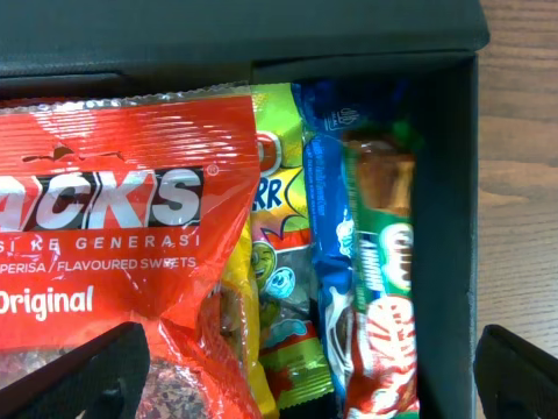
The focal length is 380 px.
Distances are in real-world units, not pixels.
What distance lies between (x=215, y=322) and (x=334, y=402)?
0.304 feet

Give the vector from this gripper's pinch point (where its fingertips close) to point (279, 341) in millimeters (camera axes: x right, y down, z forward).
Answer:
(-6, 35, 102)

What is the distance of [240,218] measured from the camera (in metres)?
0.123

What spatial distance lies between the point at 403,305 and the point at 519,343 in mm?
70

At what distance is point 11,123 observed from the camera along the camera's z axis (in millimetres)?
113

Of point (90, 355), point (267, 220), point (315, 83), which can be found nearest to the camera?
point (90, 355)

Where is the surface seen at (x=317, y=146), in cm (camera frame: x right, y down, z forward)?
(1.7, -2.7, 16.1)

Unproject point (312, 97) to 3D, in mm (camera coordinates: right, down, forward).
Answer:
(14, -47, 158)

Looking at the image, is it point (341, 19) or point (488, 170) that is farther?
point (488, 170)

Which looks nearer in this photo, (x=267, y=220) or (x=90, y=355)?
(x=90, y=355)

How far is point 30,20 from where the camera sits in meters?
0.114

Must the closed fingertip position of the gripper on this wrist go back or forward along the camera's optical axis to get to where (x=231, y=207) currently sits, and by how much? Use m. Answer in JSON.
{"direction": "forward", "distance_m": 0.028}

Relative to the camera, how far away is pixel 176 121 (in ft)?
0.392

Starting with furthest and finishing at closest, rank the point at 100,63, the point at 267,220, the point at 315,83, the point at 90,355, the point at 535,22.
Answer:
the point at 535,22 > the point at 267,220 > the point at 315,83 > the point at 100,63 > the point at 90,355

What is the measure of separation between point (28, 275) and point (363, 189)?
11.3cm

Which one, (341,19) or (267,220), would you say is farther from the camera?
(267,220)

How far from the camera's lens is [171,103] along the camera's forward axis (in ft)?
0.390

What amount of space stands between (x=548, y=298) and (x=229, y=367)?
216 mm

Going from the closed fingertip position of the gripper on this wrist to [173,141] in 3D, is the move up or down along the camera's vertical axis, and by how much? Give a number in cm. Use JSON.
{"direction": "up", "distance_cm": 5.5}

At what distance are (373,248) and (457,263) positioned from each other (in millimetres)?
37

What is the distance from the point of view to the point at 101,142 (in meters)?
0.118

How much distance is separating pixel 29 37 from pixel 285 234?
117mm

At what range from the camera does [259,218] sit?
177 millimetres

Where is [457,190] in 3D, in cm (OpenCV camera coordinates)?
(7.0, -0.7, 14.2)

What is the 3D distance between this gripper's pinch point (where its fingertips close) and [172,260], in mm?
50

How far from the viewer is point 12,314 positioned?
0.118 m

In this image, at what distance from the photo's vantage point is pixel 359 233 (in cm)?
14.9
